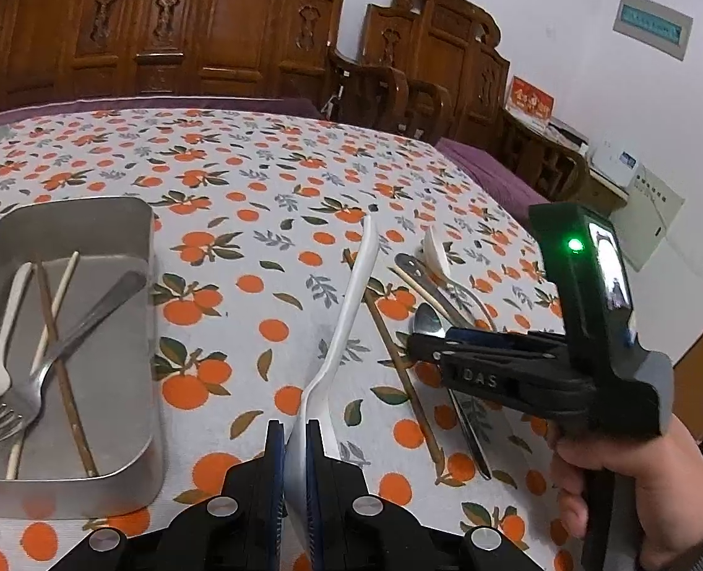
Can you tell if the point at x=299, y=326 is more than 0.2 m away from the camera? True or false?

True

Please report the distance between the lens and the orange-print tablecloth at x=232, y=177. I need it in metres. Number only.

0.417

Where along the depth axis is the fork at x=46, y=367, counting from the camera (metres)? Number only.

0.165

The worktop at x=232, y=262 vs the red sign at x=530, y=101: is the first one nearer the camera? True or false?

True

